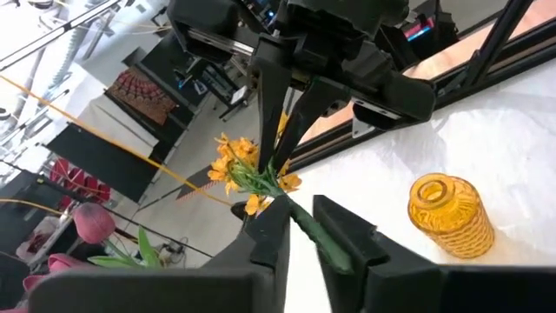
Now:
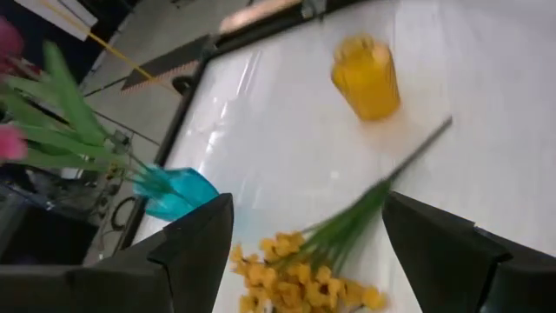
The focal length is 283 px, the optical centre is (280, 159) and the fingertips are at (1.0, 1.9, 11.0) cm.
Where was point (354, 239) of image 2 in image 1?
out of view
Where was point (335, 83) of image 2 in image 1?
[417, 225]
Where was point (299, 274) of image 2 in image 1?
out of view
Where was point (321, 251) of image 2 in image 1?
out of view
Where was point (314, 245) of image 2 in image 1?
out of view
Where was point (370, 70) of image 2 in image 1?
[457, 214]
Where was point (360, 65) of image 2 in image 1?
[444, 209]
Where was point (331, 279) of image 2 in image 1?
out of view
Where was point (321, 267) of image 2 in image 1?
out of view
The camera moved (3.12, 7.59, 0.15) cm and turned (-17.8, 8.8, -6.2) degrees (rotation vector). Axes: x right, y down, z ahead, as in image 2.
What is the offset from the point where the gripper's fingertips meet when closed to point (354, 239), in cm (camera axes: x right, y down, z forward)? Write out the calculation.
Match in image 1: out of view, so can't triangulate
Depth ≈ 29.8 cm
Right of the camera = (x - centre x) * depth / focal length = (354 - 280) * 29.8 / 283 = 7.8 cm
Down from the camera = (y - centre y) * depth / focal length = (239 - 159) * 29.8 / 283 = 8.4 cm
Offset = (right, down, depth) - fingertips = (7.8, 8.4, 29.8) - (1.0, 1.9, 11.0) = (6.8, 6.5, 18.8) cm
Between the fingers? no
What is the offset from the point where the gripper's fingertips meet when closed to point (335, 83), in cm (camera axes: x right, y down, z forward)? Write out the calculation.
Match in image 1: (417, 225)
Lens distortion: small
Without the rotation = (417, 225) rotated by (17.8, -8.8, 6.2) degrees = (361, 146)
Parallax in y = 146 - 83 = 63 px
Pixels from centre = 146 - 159 = -13 px
Depth = (focal length * move down - pixels from centre * move ahead) / parallax = (283 * 7.59 - (-13) * 0.15) / 63 = (2147.97 - (-1.95)) / 63 = 2149.92 / 63 = 34.1 cm
Right of the camera = (x - centre x) * depth / focal length = (335 - 280) * 34.1 / 283 = 6.6 cm
Down from the camera = (y - centre y) * depth / focal length = (83 - 159) * 34.1 / 283 = -9.2 cm
Offset = (right, down, depth) - fingertips = (6.6, -9.2, 34.1) - (1.0, 1.9, 11.0) = (5.6, -11.1, 23.1) cm
Between the fingers? no
